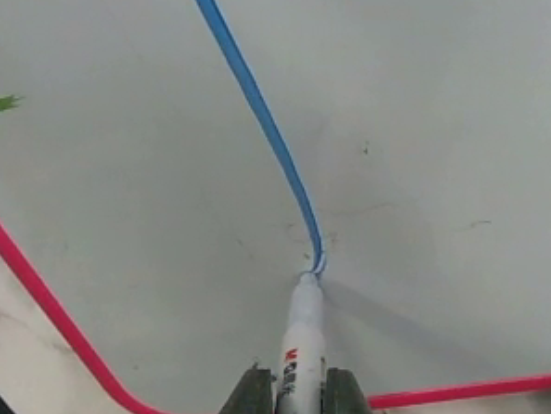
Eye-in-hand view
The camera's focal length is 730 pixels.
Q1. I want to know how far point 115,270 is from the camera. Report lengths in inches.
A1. about 7.6 in

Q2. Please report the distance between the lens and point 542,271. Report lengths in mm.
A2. about 175 mm

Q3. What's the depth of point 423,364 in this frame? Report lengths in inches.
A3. about 7.8 in

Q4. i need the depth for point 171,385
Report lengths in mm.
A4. about 218 mm

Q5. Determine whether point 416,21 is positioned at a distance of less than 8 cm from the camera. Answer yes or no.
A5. no

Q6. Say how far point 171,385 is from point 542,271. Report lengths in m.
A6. about 0.113 m

